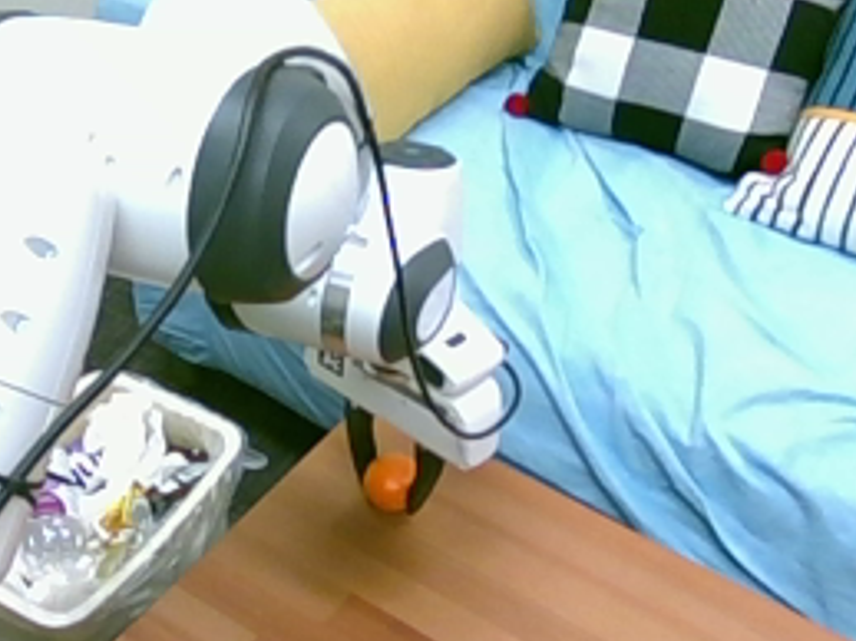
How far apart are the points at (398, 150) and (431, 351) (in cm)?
16.0
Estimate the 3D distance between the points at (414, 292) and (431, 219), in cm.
7.0
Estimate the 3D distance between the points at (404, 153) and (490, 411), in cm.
22.3
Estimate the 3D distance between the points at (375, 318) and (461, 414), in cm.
15.4
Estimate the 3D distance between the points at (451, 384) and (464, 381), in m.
0.01
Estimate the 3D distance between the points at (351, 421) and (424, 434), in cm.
10.4
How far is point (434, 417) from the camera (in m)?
1.09
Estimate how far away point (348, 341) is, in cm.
96.2
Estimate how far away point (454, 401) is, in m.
1.05
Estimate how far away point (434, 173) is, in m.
0.97
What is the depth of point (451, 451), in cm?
109.5
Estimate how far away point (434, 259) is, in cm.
95.2
